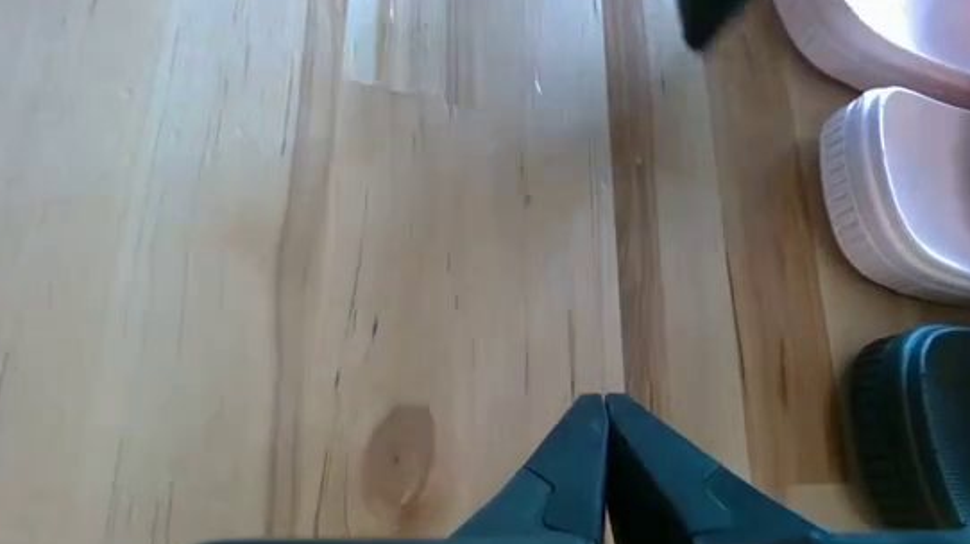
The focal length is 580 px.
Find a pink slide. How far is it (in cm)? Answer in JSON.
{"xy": [924, 229], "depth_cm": 22.3}
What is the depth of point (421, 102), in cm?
17.3
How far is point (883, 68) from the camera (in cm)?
25.0
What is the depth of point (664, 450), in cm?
8.0
